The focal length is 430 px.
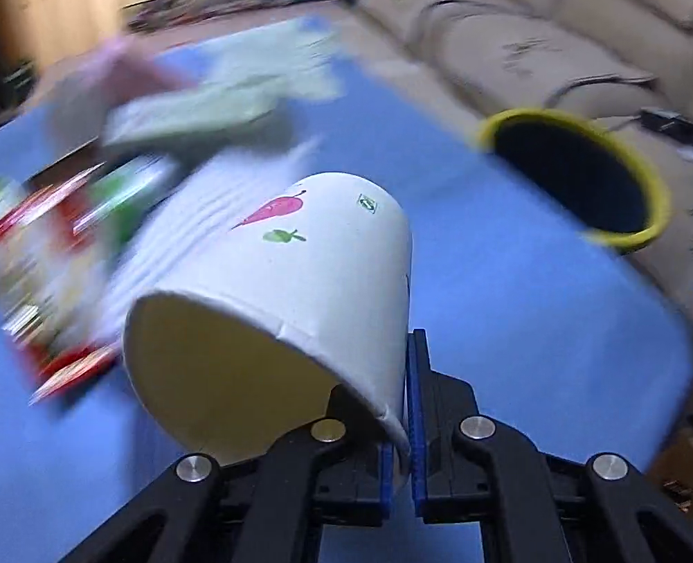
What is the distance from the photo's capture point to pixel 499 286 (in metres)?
0.27

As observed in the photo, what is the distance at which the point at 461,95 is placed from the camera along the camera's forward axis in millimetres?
1378

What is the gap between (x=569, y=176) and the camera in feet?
1.70

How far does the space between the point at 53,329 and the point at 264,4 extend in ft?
8.21

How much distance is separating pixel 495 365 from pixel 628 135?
943mm

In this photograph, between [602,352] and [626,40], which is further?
[626,40]

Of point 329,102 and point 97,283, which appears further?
point 329,102

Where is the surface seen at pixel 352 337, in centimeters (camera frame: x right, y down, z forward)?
(0.1, 1.1, 8.2)

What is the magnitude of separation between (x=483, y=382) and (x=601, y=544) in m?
0.18

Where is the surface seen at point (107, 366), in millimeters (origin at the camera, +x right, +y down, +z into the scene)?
(-145, 54, 225)

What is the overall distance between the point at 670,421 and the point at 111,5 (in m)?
3.12

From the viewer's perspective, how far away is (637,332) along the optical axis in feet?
0.80

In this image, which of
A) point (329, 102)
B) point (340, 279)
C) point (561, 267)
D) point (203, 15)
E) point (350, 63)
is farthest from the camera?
point (203, 15)

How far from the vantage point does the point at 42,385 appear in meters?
0.20

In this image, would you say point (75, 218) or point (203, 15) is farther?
point (203, 15)

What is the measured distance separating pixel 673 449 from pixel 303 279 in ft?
3.82

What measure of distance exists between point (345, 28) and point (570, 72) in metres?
1.26

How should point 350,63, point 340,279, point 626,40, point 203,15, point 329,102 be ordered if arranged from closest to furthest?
point 340,279 → point 329,102 → point 350,63 → point 626,40 → point 203,15

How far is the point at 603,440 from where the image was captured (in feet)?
0.65

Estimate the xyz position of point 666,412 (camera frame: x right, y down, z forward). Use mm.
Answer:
(198, 90, 205)

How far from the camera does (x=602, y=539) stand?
0.05 metres

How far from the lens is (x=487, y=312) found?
0.26 meters

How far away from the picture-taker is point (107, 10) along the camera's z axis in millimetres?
2015
